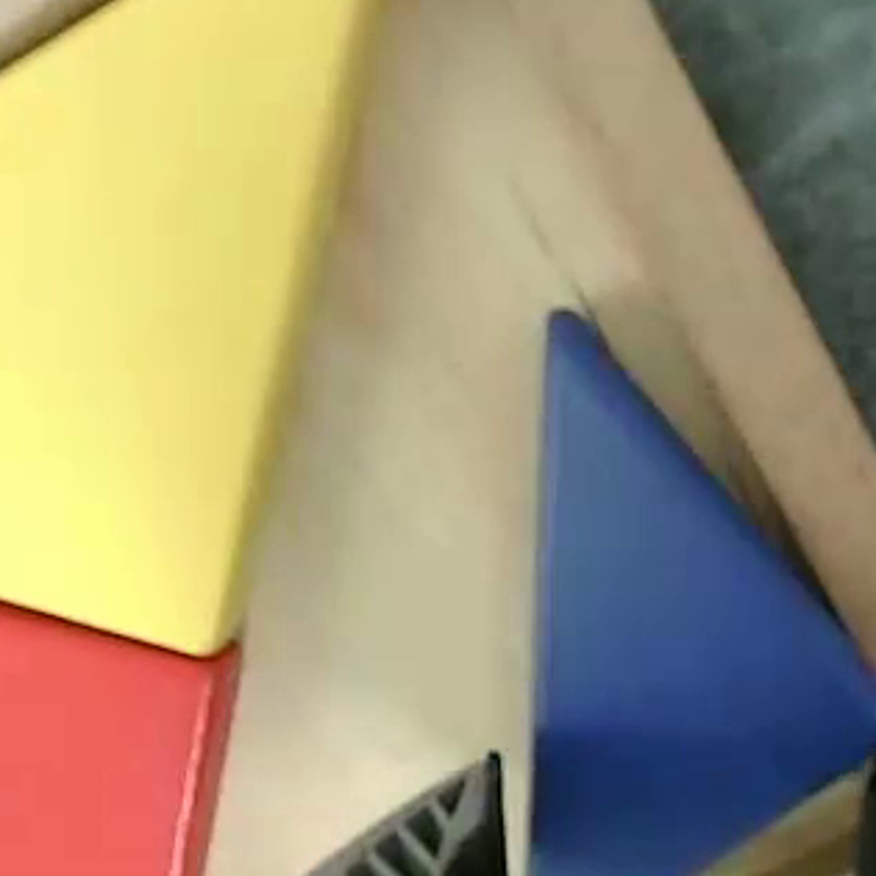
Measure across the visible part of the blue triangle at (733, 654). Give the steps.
Physical span ≈ 2.8 cm
Endpoints: (541, 647), (861, 659)
Apparent span = √((861 - 541)² + (659 - 647)²) = 320 px
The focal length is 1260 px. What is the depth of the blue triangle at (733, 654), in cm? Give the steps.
Depth = focal length · physical span / apparent span = 1260 · 2.8 / 320 = 11.0 cm
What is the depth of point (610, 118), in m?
0.097
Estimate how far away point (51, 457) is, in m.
0.105
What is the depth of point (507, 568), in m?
0.115
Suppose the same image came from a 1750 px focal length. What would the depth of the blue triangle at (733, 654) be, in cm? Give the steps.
Depth = focal length · physical span / apparent span = 1750 · 2.8 / 320 = 15.3 cm
